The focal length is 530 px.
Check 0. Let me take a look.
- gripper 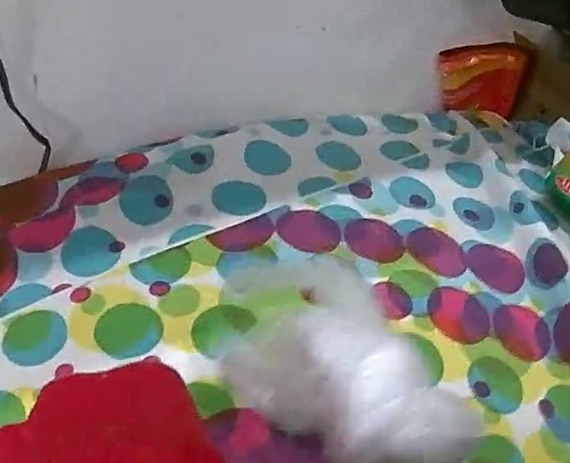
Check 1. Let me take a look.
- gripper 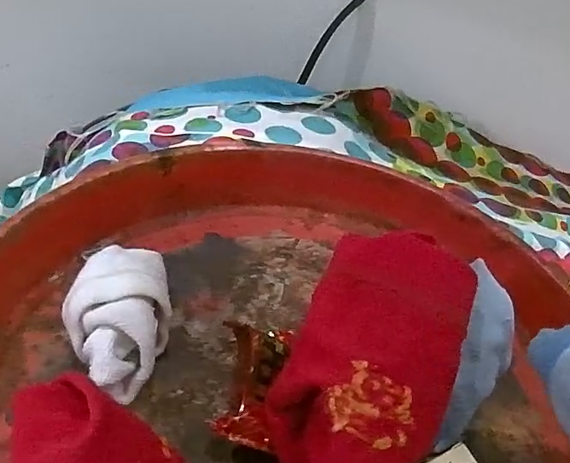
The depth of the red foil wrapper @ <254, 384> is 191 mm.
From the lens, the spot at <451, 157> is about 427 mm away.
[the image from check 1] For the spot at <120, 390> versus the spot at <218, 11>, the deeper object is the spot at <218, 11>.
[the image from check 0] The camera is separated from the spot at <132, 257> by 199 mm.
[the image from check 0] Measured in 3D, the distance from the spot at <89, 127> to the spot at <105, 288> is 92 mm.
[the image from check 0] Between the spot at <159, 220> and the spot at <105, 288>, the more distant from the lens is the spot at <159, 220>.
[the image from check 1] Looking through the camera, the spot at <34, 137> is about 492 mm away.
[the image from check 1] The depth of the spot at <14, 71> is 447 mm.
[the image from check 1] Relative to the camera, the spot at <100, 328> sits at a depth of 182 mm.
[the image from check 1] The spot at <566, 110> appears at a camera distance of 425 mm.
